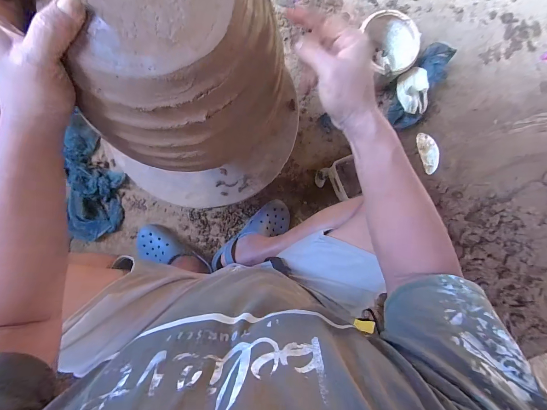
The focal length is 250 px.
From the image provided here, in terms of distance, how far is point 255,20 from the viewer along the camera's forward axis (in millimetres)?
254

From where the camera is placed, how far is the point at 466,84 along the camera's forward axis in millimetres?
880

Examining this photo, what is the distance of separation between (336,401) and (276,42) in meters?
0.364

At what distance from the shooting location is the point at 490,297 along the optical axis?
71.1cm

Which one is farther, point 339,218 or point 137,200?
point 137,200

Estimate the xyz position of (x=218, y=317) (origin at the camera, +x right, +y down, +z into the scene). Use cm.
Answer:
(-6.6, 13.4, 30.5)

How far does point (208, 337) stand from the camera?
10.51 inches

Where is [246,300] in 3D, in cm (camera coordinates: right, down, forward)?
(-3.6, 13.0, 34.5)

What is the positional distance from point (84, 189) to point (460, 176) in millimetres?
1179

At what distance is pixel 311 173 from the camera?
0.835 metres

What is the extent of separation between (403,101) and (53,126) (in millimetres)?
823

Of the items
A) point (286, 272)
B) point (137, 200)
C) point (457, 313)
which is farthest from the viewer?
point (137, 200)

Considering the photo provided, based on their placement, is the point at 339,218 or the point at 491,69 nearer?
the point at 339,218

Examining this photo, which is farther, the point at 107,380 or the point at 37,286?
the point at 37,286

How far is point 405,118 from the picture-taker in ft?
2.713

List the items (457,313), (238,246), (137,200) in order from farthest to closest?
(137,200), (238,246), (457,313)

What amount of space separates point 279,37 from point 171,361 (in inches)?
14.53

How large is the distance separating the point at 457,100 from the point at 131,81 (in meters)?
1.042

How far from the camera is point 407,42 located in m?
0.758

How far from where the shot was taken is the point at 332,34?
0.287 metres

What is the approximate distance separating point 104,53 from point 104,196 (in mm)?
651

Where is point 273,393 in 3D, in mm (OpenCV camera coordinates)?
(0, 145, 196)

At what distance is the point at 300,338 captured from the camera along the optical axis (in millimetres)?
259
